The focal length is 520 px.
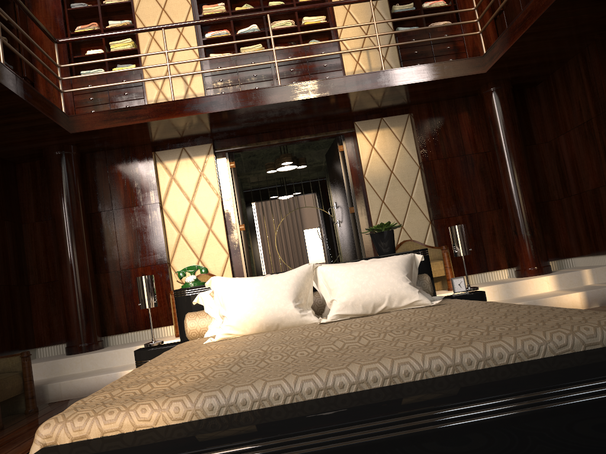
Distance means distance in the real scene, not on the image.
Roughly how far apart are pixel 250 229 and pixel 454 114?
10.4 feet

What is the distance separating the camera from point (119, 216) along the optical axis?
17.1ft

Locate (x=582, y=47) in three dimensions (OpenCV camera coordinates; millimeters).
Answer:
(2456, -1578, 4610)

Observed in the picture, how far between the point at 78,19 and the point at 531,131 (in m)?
5.09

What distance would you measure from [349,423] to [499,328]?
23.6 inches

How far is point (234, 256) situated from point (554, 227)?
10.8ft

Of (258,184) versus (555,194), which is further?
(258,184)

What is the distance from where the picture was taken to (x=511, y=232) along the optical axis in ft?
16.7

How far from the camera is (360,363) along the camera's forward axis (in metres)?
1.22

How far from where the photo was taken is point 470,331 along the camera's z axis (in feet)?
4.44

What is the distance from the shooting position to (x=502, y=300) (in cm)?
461

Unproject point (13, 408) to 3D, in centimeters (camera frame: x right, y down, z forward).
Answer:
(-203, 127, 367)

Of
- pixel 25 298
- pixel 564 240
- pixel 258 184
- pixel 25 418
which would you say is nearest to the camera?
pixel 25 418

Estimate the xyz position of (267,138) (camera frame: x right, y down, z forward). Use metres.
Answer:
(-0.37, -0.94, 5.59)

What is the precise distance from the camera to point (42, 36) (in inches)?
218

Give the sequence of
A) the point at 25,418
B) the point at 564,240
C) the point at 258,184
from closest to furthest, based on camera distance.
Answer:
1. the point at 25,418
2. the point at 564,240
3. the point at 258,184

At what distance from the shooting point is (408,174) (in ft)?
17.9

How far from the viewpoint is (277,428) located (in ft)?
3.16

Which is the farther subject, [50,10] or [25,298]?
[50,10]

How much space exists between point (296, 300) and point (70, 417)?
1302 mm

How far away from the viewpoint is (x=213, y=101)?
15.5ft

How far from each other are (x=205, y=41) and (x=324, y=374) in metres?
5.23

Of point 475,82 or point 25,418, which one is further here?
point 475,82
